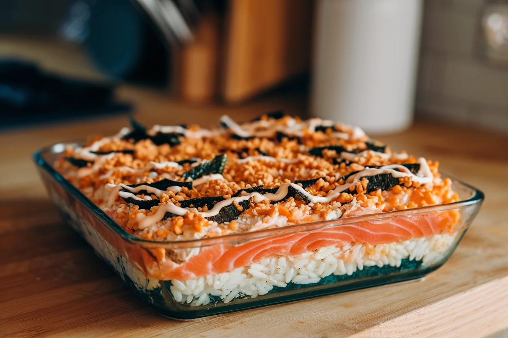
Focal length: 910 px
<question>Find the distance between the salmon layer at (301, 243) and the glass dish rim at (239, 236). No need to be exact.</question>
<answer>about 4 centimetres</answer>
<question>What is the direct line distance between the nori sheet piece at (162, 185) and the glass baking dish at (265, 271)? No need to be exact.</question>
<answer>about 9 centimetres</answer>
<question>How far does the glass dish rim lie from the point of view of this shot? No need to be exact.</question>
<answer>about 51 centimetres</answer>
